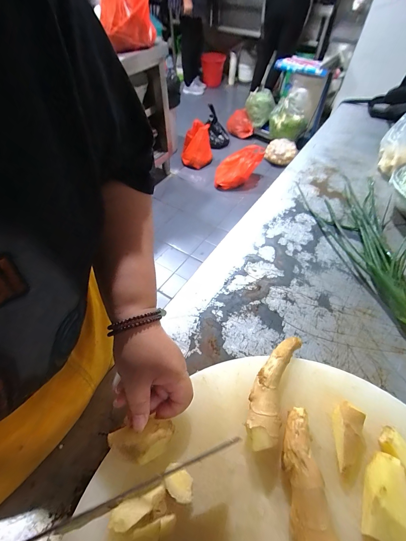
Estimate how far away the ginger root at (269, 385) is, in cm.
28.5
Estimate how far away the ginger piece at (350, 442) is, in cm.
25.6
